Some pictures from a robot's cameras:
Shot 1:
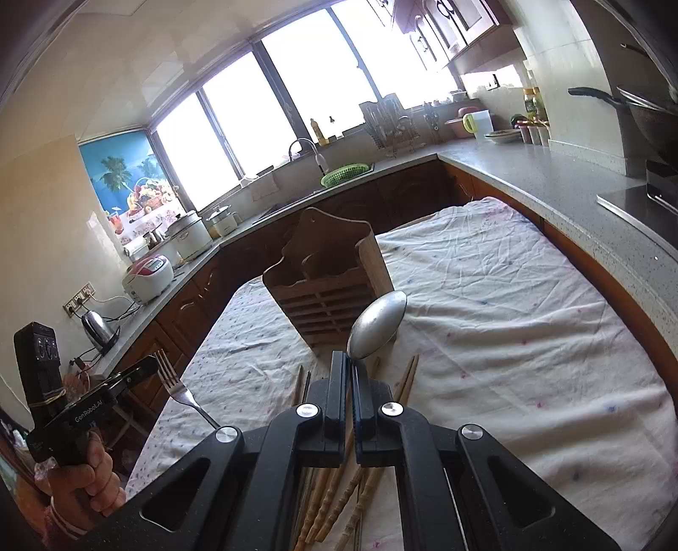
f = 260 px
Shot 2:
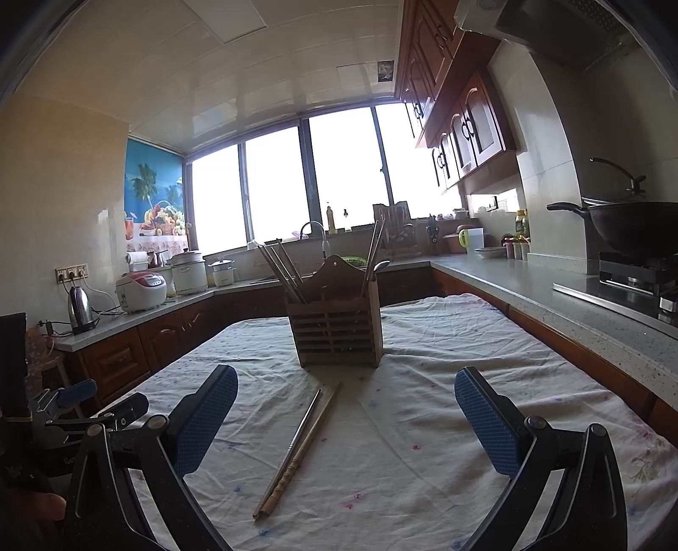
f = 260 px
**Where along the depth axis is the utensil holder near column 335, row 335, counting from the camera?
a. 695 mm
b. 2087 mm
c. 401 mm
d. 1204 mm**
c.

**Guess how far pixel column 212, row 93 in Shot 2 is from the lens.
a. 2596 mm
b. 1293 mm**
b.

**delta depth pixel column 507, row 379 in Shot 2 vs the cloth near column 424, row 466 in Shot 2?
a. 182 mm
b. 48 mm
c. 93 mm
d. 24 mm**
c.

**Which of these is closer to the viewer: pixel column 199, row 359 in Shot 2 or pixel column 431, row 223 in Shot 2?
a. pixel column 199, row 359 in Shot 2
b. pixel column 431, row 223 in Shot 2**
a.

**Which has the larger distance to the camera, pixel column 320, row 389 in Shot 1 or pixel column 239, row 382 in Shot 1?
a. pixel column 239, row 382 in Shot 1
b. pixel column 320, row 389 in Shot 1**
a.

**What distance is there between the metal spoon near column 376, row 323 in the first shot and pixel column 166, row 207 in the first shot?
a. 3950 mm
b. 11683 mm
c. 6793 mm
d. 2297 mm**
d.

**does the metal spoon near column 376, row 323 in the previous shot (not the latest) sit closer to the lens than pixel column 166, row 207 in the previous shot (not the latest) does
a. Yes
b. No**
a.

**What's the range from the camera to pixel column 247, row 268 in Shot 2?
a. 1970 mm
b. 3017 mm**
a.

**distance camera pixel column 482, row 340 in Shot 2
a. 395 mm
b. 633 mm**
a.

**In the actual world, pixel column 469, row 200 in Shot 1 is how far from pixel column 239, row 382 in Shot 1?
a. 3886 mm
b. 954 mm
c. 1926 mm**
b.

